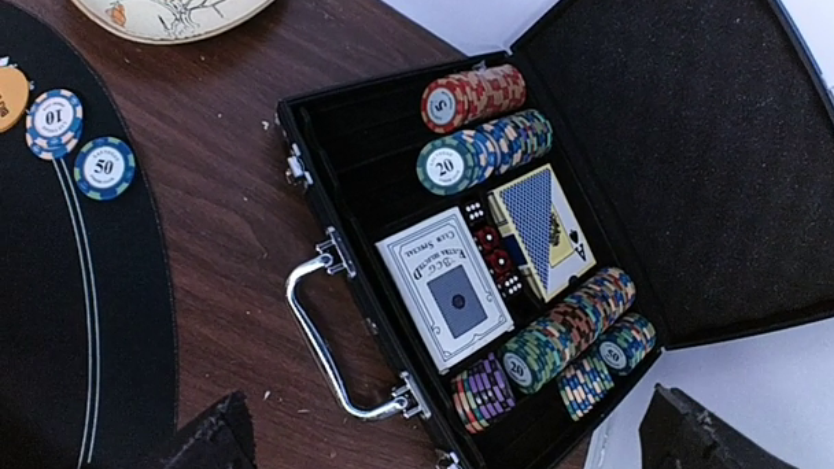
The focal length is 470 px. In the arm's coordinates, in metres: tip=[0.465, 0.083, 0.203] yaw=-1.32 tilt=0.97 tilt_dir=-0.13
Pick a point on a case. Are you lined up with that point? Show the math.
Case: pixel (705, 163)
Going straight down, the gripper lands at: (299, 400)
Offset right in the image ≈ 0.236 m
Offset up in the image ≈ 0.145 m
Image right, in the arm's axes = (cos(yaw), sin(yaw)) = (cos(-1.32), sin(-1.32)) = (0.248, -0.969)
Image up, in the arm's axes = (-sin(yaw), cos(yaw)) = (0.969, 0.248)
Move = offset right × image right + offset up × image up = 0.236 × (0.248, -0.969) + 0.145 × (0.969, 0.248) = (0.199, -0.193) m
New position = tip + move = (0.465, 0.083) + (0.199, -0.193) = (0.664, -0.110) m
Length of the move = √(0.199² + (-0.193)²) = 0.277 m
Lined up (within 0.02 m)? 0.277 ≥ 0.02, so no
